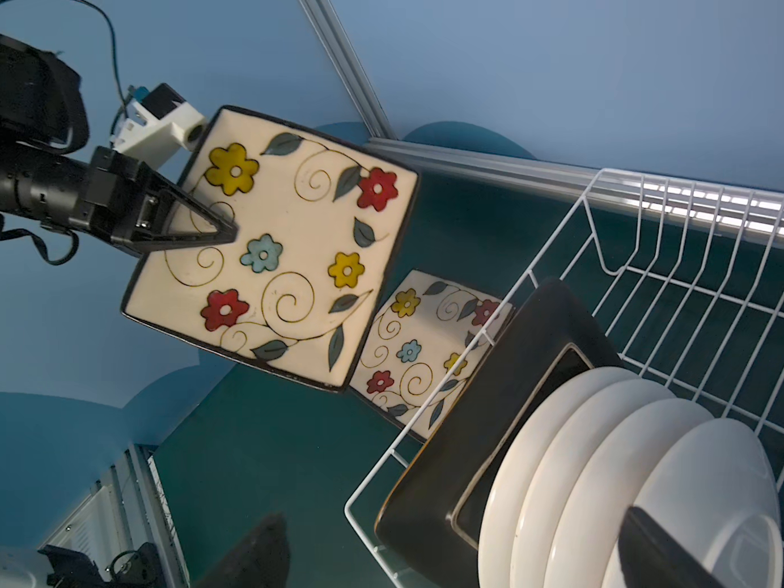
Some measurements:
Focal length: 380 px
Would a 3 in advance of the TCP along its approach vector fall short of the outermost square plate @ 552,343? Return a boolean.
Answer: true
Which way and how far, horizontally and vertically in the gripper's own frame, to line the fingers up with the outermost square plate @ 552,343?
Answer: 7.3 cm to the right and 4.3 cm down
